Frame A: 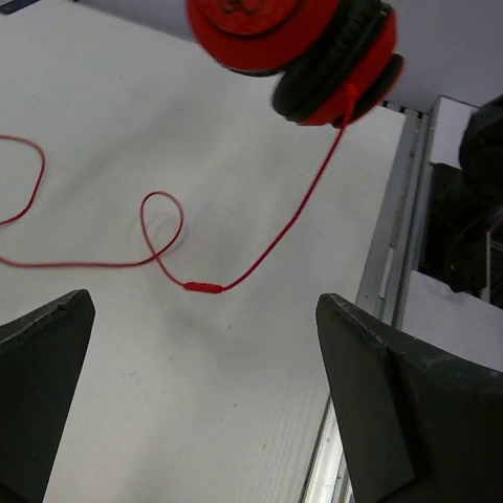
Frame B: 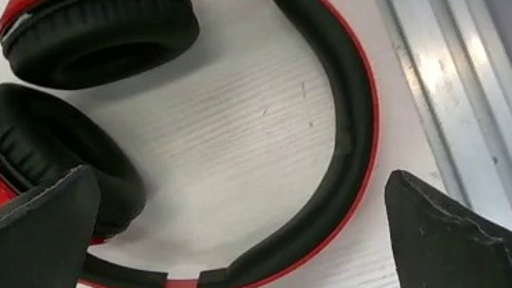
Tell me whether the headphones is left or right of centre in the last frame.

left

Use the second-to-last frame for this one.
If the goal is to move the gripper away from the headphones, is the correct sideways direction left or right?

left

